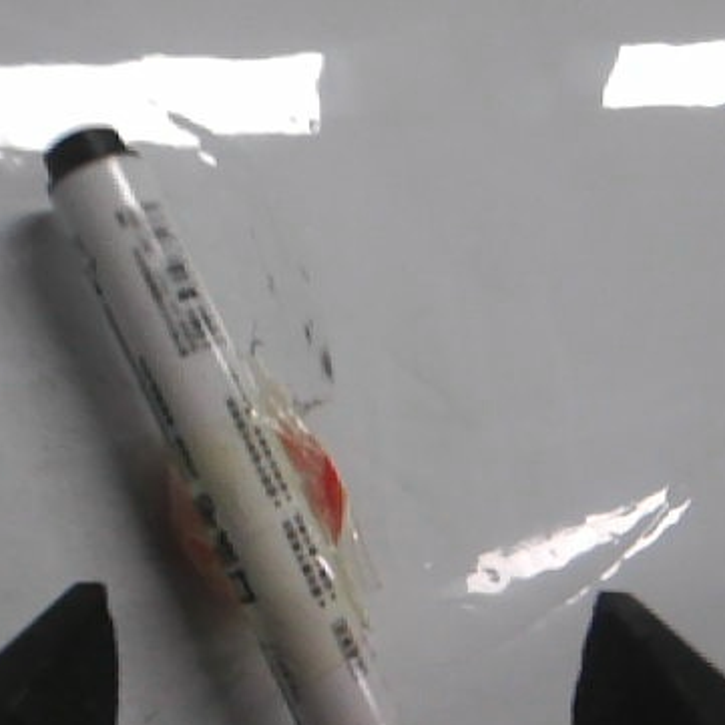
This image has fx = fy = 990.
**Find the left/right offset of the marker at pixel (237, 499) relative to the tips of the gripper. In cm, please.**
left by 1.7 cm

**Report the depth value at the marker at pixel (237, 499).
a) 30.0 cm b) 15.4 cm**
b

